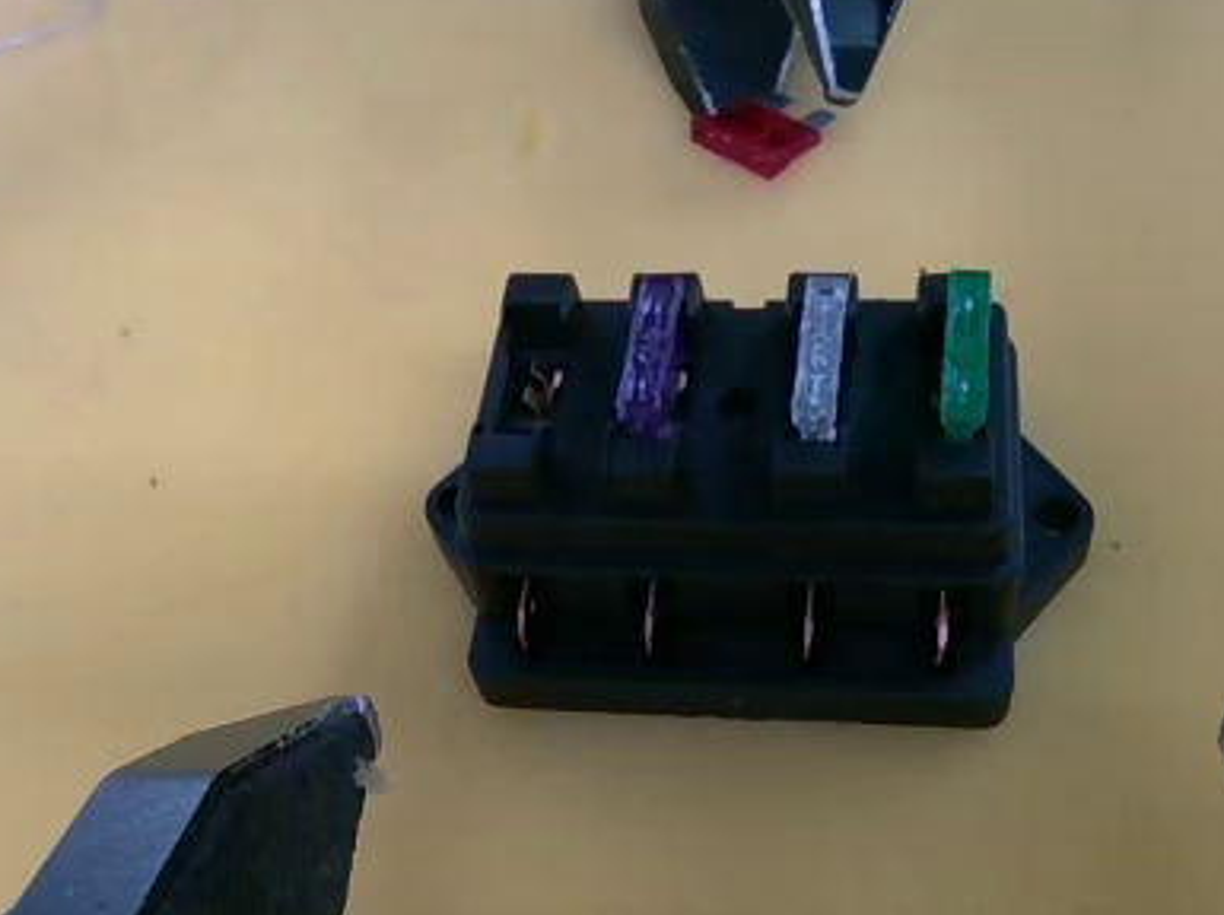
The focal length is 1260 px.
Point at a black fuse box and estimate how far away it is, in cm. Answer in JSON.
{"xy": [716, 506], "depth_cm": 13.1}
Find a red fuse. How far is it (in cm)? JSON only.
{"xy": [758, 135], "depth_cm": 19.7}
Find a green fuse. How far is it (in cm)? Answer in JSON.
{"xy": [971, 290], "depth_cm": 13.5}
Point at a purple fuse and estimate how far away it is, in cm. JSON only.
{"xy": [653, 379], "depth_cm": 13.5}
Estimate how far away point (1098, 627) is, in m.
0.153
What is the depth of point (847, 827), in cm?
14.3
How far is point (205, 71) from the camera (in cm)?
22.3
